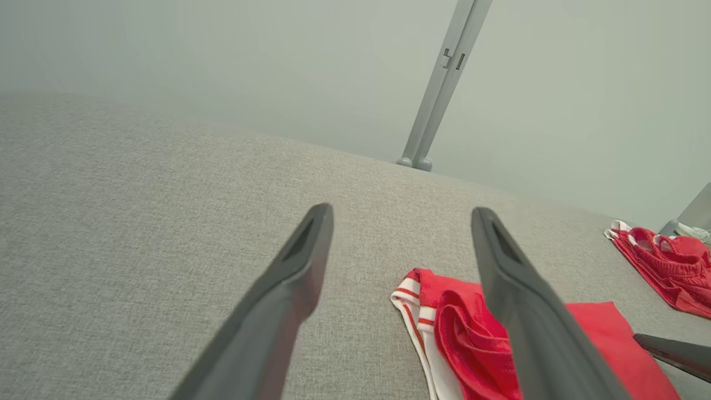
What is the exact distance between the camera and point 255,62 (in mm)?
669

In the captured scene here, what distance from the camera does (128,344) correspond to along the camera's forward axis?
7.73 inches

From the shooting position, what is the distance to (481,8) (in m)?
0.64

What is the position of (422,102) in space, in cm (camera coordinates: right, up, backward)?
(14.5, 21.1, -73.3)

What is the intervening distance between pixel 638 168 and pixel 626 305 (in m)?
0.77

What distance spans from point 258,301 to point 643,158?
3.751 ft

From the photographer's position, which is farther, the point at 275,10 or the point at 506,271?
the point at 275,10

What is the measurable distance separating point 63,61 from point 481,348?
32.21 inches

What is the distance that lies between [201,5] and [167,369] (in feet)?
2.03

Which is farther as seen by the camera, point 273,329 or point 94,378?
point 94,378

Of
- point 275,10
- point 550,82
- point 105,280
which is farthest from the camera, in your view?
point 550,82

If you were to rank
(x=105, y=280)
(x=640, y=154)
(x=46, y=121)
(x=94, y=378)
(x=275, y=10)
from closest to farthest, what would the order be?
(x=94, y=378)
(x=105, y=280)
(x=46, y=121)
(x=275, y=10)
(x=640, y=154)

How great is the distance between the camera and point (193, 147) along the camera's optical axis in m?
0.37

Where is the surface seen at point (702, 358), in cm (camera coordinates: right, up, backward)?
(25.5, -11.8, -22.0)

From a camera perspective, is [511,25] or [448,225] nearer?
[448,225]

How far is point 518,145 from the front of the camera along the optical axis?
2.672ft

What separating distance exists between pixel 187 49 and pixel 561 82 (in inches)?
30.50

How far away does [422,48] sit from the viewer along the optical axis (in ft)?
2.20

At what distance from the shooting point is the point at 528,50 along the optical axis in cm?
69.1

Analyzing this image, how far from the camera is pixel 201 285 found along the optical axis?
0.23m

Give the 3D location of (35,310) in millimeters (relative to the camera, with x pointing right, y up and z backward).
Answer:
(-176, -61, -199)

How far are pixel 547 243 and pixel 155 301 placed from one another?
393mm

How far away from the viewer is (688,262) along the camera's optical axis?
0.38 meters
